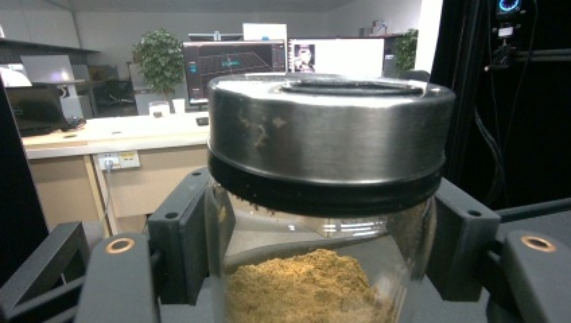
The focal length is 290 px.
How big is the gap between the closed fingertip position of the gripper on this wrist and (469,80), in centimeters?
114.2

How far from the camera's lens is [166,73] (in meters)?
3.555

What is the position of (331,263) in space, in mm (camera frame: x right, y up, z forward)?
(10, -23, 65)

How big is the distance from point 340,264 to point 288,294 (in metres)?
0.014

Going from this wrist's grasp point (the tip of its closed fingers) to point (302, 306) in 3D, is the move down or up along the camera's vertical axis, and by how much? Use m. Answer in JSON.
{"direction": "down", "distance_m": 0.026}

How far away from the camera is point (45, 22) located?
4.454 meters

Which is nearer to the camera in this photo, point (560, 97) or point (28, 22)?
point (560, 97)

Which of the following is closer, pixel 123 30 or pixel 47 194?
pixel 47 194

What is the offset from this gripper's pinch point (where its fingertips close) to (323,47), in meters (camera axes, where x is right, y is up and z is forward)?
(0.200, 0.620, 1.452)

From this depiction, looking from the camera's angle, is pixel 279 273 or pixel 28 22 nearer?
pixel 279 273

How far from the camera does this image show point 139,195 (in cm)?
138.3

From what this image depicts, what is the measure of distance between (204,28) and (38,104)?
4.200 m

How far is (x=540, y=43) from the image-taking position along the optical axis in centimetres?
88.9

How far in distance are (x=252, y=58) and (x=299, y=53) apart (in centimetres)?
29.3

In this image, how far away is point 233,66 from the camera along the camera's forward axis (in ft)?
5.463

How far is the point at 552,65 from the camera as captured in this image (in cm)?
87.7

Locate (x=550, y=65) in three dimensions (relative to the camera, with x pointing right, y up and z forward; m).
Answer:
(0.807, 0.294, 0.884)

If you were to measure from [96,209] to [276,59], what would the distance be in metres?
1.255

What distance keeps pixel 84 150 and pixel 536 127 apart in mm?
1746

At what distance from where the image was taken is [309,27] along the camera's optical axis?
529.6cm

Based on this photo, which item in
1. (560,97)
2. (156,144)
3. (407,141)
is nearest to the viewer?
(407,141)

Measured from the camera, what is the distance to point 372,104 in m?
0.056

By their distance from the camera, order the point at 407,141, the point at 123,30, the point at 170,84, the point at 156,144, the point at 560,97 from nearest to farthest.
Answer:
the point at 407,141, the point at 560,97, the point at 156,144, the point at 170,84, the point at 123,30

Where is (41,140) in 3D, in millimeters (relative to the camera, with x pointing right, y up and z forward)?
(-1169, 102, 1391)

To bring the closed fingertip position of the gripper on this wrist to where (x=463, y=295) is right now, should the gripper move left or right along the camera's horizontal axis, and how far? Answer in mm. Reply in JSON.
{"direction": "right", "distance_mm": 39}

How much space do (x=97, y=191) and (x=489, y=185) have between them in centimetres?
168.5

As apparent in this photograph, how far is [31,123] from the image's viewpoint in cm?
157.5
